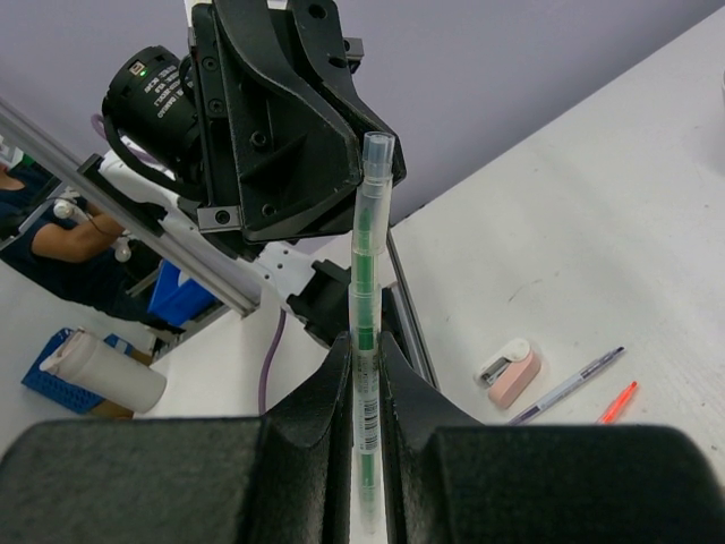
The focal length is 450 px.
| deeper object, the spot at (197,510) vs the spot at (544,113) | the spot at (544,113) |
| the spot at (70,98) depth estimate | 0.59 meters |
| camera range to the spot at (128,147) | 0.26 meters |
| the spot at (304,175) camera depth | 0.16 meters |
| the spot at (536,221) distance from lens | 0.56 meters |
